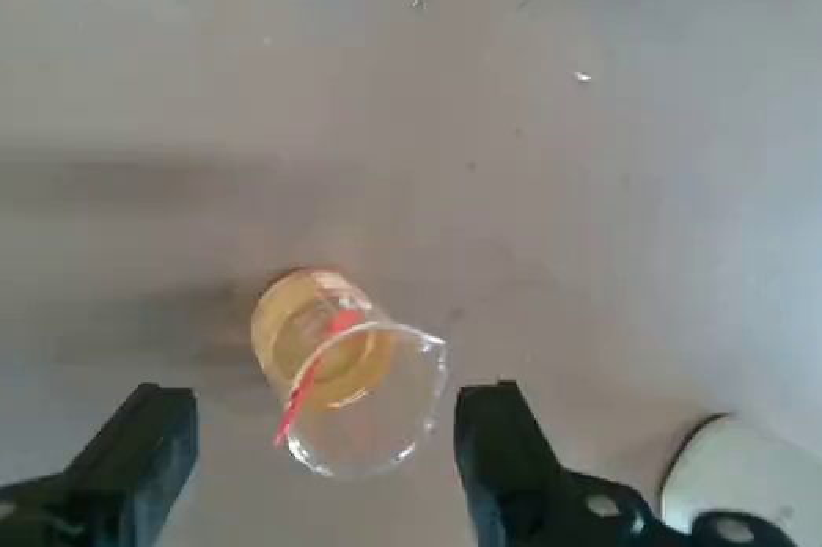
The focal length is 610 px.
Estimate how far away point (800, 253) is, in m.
0.511
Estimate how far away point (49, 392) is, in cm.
31.4
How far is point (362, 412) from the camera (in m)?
0.315
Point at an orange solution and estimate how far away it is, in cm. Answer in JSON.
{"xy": [311, 335], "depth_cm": 28.5}
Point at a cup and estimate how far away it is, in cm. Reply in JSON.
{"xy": [349, 379], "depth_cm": 33.1}
